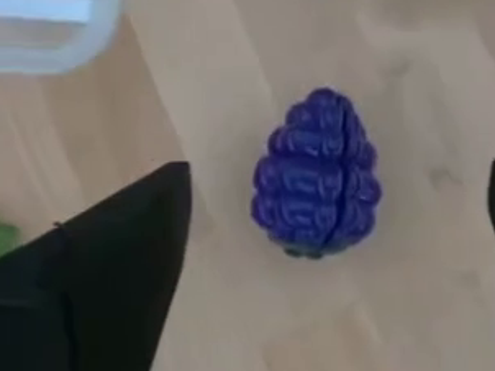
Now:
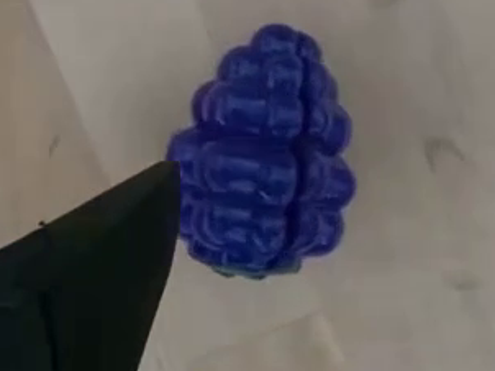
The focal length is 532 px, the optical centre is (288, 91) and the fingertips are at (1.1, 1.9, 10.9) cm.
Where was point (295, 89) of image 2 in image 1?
[339, 127]
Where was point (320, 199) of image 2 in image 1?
[358, 198]
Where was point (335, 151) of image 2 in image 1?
[366, 167]
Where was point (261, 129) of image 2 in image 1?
[318, 151]
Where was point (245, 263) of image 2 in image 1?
[309, 238]
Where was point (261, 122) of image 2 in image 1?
[318, 147]
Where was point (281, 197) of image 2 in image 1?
[332, 193]
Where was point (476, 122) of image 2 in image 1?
[465, 156]
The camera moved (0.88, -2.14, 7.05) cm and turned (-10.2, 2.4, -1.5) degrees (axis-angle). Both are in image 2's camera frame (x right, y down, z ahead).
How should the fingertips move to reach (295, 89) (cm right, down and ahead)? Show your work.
Same point in image 1: (339, 127)
Lens distortion: small
With the camera's turn undone = (339, 127) rotated by (10.2, -2.4, 1.5) degrees = (317, 33)
Disparity in y = 33 - 89 = -56 px
Pixels from centre = 33 - 91 = -58 px
Depth = (focal length * move down - pixels from centre * move ahead) / disparity = (532 * (-2.14) - (-58) * 7.05) / (-56) = (-1138.48 - (-408.9)) / (-56) = -729.58 / (-56) = 13.0 cm
Right of the camera = (x - centre x) * depth / focal length = (295 - 288) * 13.0 / 532 = 0.2 cm
Down from the camera = (y - centre y) * depth / focal length = (89 - 91) * 13.0 / 532 = 0.0 cm
Offset = (right, down, depth) - fingertips = (0.2, 0.0, 13.0) - (1.1, 1.9, 10.9) = (-0.9, -1.9, 2.1) cm
Would closing now pinch that exact spot? no
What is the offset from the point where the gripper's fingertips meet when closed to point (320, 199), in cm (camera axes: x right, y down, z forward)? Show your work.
Same point in image 1: (358, 198)
Lens distortion: small
With the camera's turn undone = (358, 198) rotated by (10.2, -2.4, 1.5) degrees = (333, 103)
Disparity in y = 103 - 199 = -96 px
Pixels from centre = 103 - 91 = 12 px
Depth = (focal length * move down - pixels from centre * move ahead) / disparity = (532 * (-2.14) - 12 * 7.05) / (-96) = (-1138.48 - 84.6) / (-96) = -1223.08 / (-96) = 12.7 cm
Right of the camera = (x - centre x) * depth / focal length = (320 - 288) * 12.7 / 532 = 0.8 cm
Down from the camera = (y - centre y) * depth / focal length = (199 - 91) * 12.7 / 532 = 2.6 cm
Offset = (right, down, depth) - fingertips = (0.8, 2.6, 12.7) - (1.1, 1.9, 10.9) = (-0.3, 0.7, 1.8) cm
Would closing now pinch that exact spot? maybe
